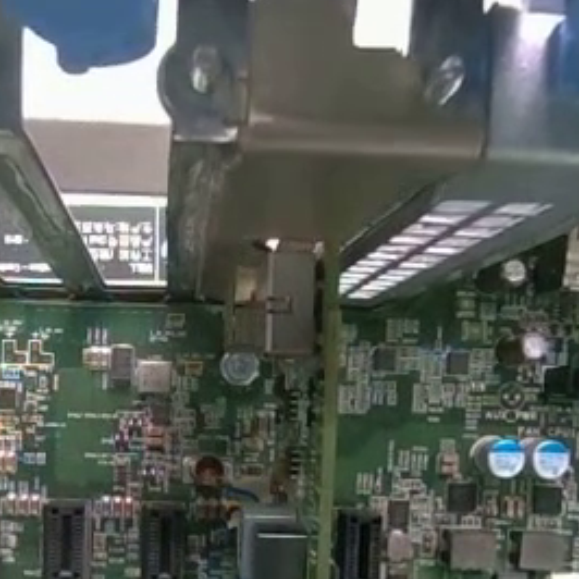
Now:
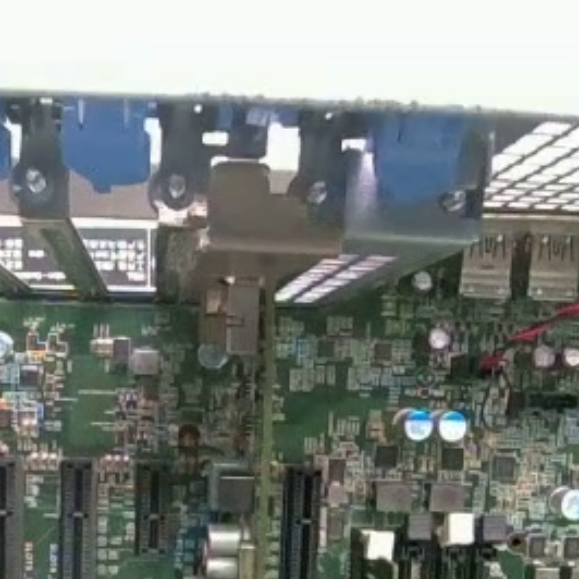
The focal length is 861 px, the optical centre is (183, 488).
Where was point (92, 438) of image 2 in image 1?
[85, 474]
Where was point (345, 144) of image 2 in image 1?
[489, 0]
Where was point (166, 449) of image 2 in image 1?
[179, 488]
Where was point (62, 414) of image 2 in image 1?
[46, 444]
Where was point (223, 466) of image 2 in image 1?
[259, 519]
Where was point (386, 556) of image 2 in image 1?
out of view
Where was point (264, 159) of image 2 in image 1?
[353, 25]
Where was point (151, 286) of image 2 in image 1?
[160, 279]
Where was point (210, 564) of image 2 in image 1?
out of view
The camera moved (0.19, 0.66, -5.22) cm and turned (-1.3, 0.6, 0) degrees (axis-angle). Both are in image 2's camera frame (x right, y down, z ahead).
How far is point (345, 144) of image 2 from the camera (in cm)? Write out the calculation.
In image 1: (489, 0)
Lens distortion: too large to triangulate
Depth ≈ 12.1 cm
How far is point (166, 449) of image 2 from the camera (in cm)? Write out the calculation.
In image 1: (179, 488)
Lens distortion: small
Corrected for the turn = (179, 488) rotated by (1.3, -0.6, 0) degrees = (170, 468)
Shift in y = 468 - 449 = 19 px
Pixels from centre = 468 - 488 = -20 px
Depth = (focal length × move down - pixels from centre × move ahead) / shift = (861 × 0.66 - (-20) × (-5.22)) / 19 = (568.26 - 104.4) / 19 = 463.86 / 19 = 24.4 cm
